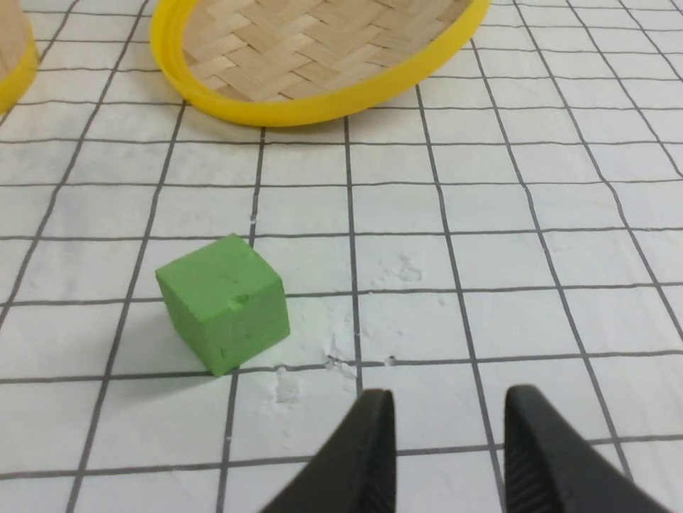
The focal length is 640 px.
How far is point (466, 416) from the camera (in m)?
0.241
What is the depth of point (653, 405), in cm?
25.1
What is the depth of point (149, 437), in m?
0.227
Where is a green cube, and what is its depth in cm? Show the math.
Pixel: (224, 302)
Opposite edges: (198, 248), (255, 355)
Span in the image = √((255 - 198)² + (355 - 248)²) = 121 px
Actual span ≈ 4.6 cm
Depth = focal length × actual span / span in the image = 640 × 4.6 / 121 = 24.3 cm
